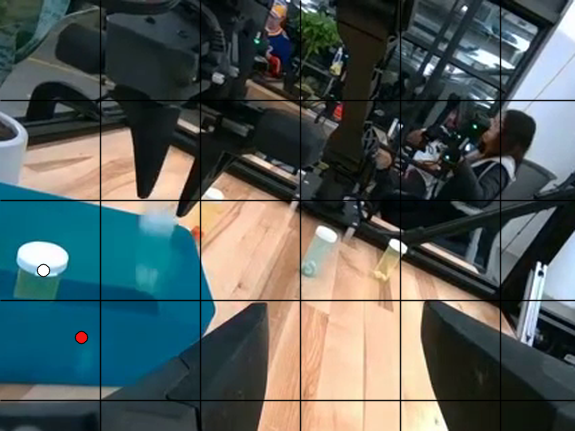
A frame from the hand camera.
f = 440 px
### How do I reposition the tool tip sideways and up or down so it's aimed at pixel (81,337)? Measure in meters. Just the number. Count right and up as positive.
[-0.146, -0.082]

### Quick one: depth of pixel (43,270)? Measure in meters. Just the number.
0.261

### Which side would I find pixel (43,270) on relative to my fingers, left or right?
left

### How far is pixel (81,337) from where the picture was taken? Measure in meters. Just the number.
0.254

